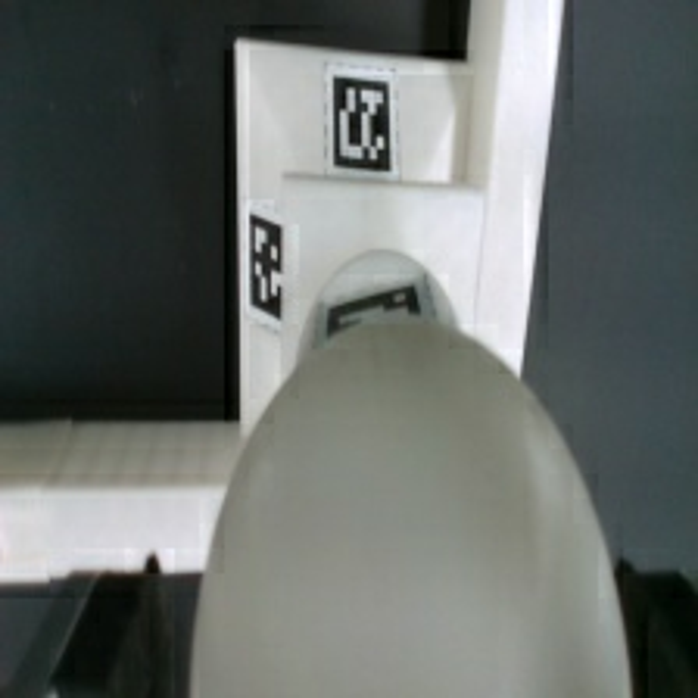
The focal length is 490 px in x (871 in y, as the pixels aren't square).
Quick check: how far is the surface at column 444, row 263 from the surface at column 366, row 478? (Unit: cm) Approx. 8.3 centimetres.
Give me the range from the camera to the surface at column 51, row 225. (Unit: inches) Approx. 7.1 inches.
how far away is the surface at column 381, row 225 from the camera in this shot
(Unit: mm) Approx. 132 millimetres.
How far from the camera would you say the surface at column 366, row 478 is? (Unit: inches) Approx. 2.4 inches.
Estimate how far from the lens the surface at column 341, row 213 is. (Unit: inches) Approx. 5.1 inches.
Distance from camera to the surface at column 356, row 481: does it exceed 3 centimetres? Yes.
